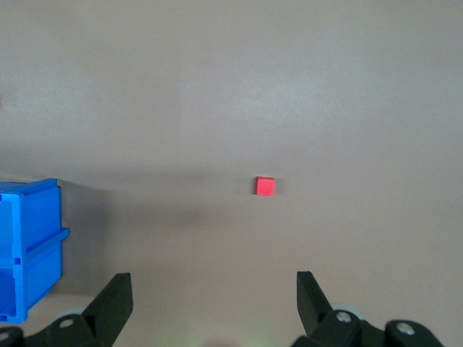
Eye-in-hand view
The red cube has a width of 0.04 m.
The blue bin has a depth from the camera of 0.54 m.
